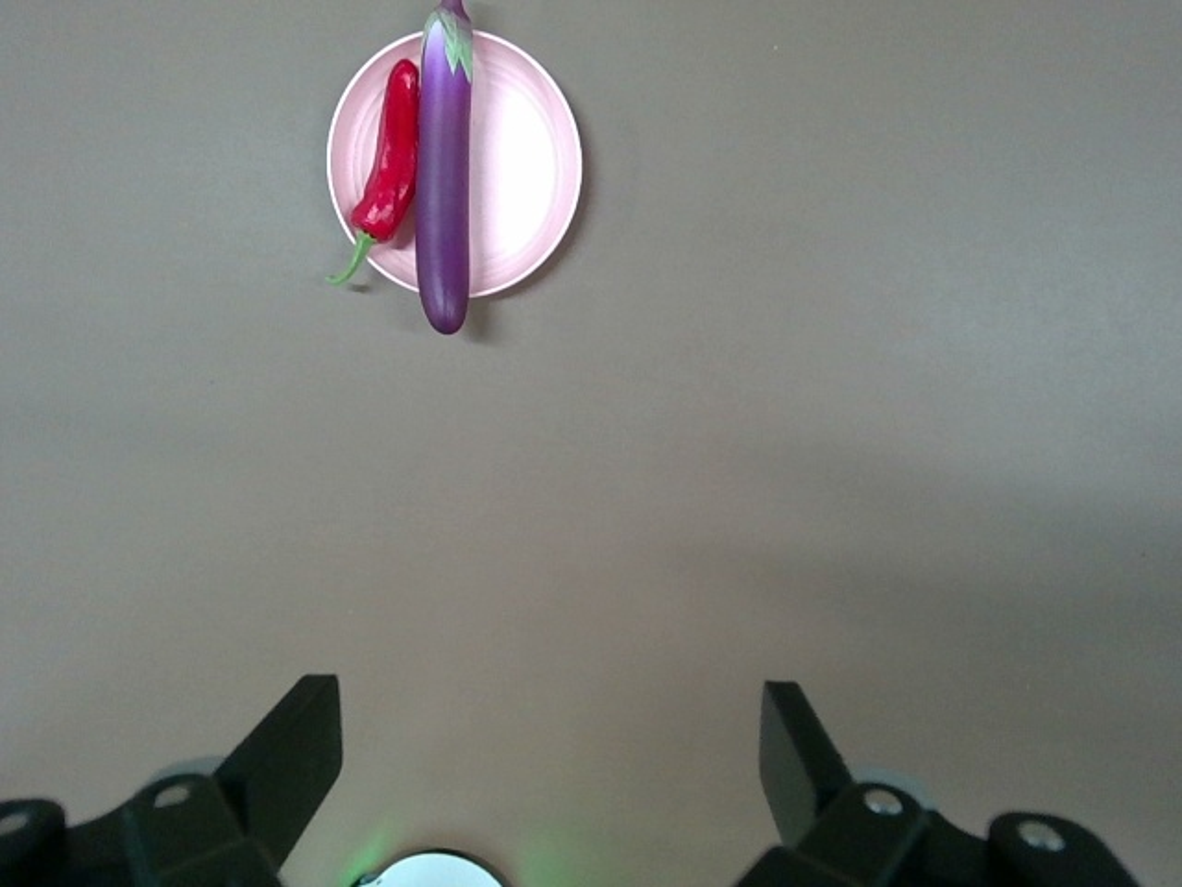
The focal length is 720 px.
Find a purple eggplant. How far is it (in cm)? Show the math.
Location: (446, 100)
Edges: (418, 166), (468, 167)
Size in the image = sqrt((468 - 418)^2 + (167 - 166)^2) = 50 px
Real size: about 3.6 cm
Distance from the camera = focal length * real size / size in the image = 720 * 3.6 / 50 = 51.8 cm
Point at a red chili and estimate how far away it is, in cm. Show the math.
Location: (375, 217)
Edges: (372, 172), (415, 184)
Size in the image = sqrt((415 - 372)^2 + (184 - 172)^2) = 45 px
Real size: about 3.3 cm
Distance from the camera = focal length * real size / size in the image = 720 * 3.3 / 45 = 52.8 cm
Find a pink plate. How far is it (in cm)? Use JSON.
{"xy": [527, 152], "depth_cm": 55.6}
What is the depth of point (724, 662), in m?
0.63
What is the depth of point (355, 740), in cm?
66.4
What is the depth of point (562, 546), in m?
0.62
